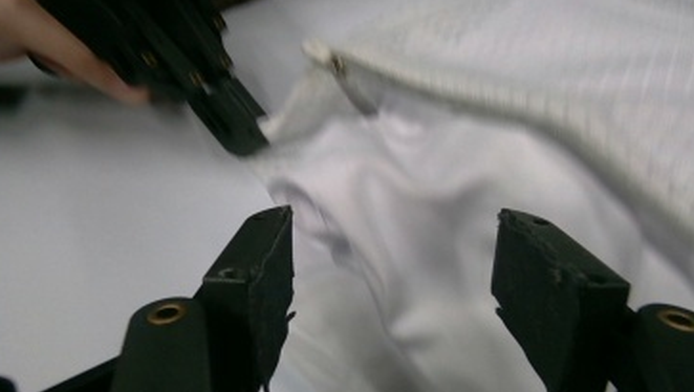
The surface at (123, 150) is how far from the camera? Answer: Roughly 25.2 cm.
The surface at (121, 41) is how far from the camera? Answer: Roughly 19.8 cm.
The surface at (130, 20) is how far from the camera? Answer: Roughly 19.6 cm.
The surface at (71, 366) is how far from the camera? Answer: Roughly 17.9 cm.
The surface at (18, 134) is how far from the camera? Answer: Roughly 26.6 cm.
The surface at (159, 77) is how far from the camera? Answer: Roughly 20.4 cm.
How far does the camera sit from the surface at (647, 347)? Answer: Roughly 6.0 cm.
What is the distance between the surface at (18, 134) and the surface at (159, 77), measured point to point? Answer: Roughly 13.4 cm.
